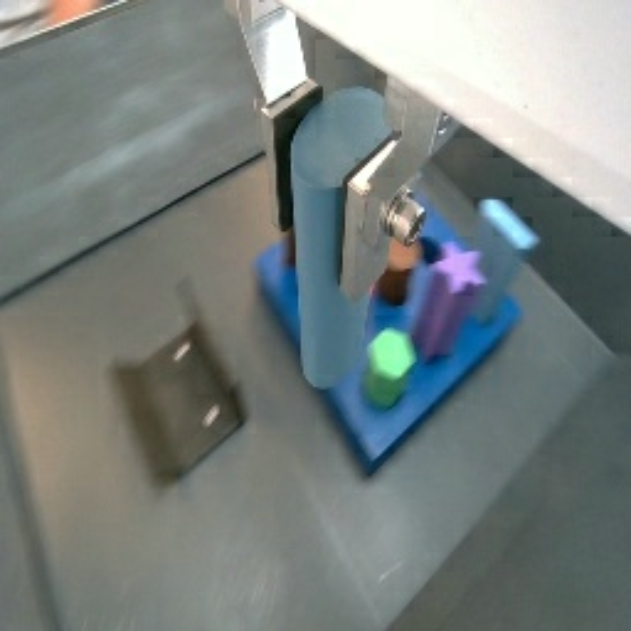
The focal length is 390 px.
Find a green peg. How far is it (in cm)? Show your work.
Location: (390, 368)
Opposite edges: (367, 365), (409, 372)
Apparent size = √((409 − 367)² + (372 − 365)²) = 43 px
Physical size ≈ 3.8 cm
Distance from the camera = focal length × physical size / apparent size = 390 × 3.8 / 43 = 34.5 cm
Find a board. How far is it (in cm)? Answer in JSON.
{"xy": [395, 415], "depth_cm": 39.2}
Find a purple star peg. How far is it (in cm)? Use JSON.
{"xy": [452, 279], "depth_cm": 33.7}
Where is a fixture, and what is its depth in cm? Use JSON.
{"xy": [181, 395], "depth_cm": 44.3}
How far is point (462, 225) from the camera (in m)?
0.565
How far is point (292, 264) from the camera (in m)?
0.468
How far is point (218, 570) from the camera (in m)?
0.375
